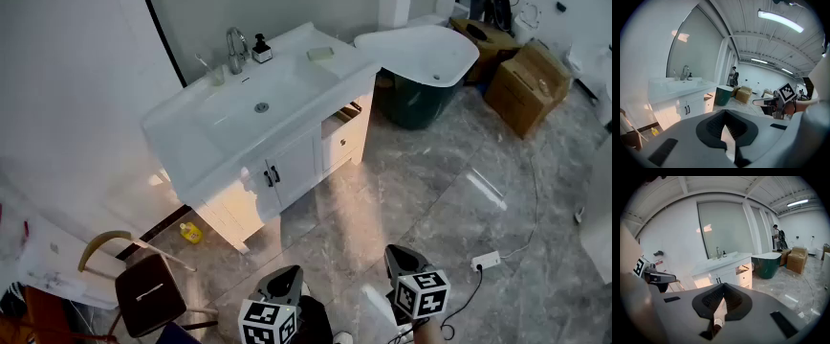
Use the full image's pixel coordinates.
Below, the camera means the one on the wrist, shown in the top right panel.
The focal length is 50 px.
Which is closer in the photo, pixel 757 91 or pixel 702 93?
pixel 702 93

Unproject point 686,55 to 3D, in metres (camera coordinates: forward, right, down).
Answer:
(0.794, -0.779, -0.568)

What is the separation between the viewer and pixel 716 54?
1.685 m

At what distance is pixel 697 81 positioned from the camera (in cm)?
95.6

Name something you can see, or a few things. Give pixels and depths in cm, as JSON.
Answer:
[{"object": "vanity", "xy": [680, 95], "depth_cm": 37.0}]

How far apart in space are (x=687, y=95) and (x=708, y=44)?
1487mm

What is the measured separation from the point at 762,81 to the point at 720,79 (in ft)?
12.706

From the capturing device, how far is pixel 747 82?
444.3cm

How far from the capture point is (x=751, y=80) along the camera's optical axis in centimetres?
432.1

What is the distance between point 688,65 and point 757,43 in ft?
10.303

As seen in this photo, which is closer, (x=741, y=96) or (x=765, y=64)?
(x=741, y=96)

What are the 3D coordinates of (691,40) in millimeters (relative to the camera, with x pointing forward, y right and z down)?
(765, -701, -926)

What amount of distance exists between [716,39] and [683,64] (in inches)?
55.69

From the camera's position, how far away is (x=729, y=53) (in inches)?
107.23

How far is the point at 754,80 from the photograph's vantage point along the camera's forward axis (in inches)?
166.59

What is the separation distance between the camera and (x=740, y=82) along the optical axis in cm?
462.8

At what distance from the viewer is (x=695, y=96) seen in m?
0.571

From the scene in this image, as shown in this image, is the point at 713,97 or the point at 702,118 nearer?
the point at 702,118
